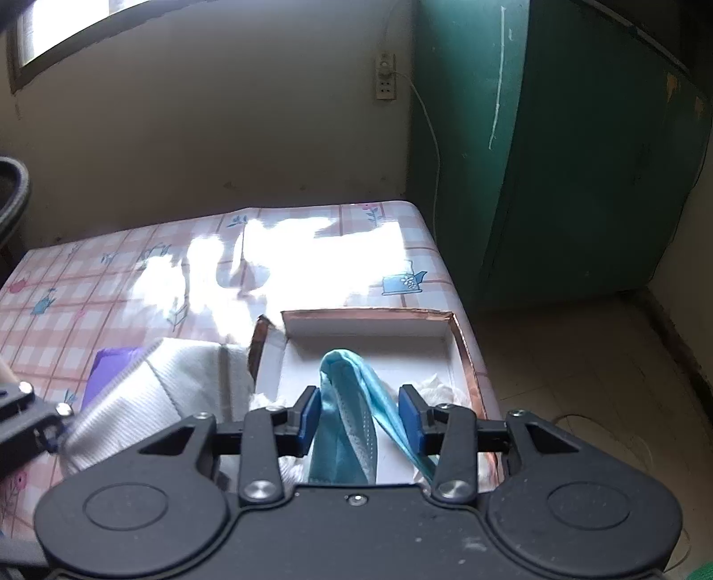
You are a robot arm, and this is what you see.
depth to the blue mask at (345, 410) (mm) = 130
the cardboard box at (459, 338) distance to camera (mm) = 291
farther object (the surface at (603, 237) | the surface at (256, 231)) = surface at (603, 237)
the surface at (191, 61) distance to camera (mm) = 661
